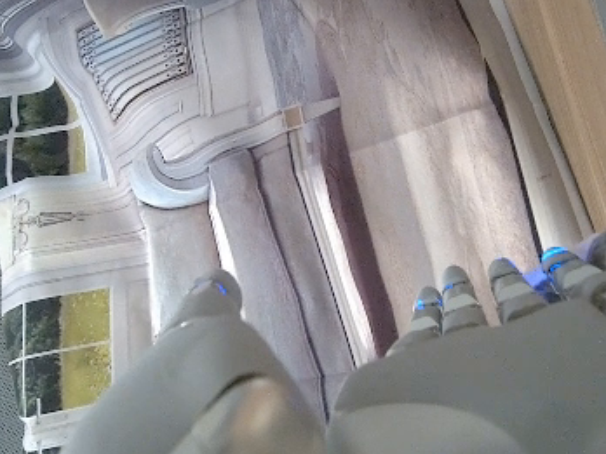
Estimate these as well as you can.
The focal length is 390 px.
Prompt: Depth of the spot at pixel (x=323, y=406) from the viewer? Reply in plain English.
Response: As far as I can tell, the spot at pixel (x=323, y=406) is 49.1cm from the camera.

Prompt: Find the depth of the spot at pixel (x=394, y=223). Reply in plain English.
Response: As far as I can tell, the spot at pixel (x=394, y=223) is 41.5cm from the camera.

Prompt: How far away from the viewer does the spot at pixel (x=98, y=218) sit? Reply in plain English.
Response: The z-distance from the camera to the spot at pixel (x=98, y=218) is 68.0cm.

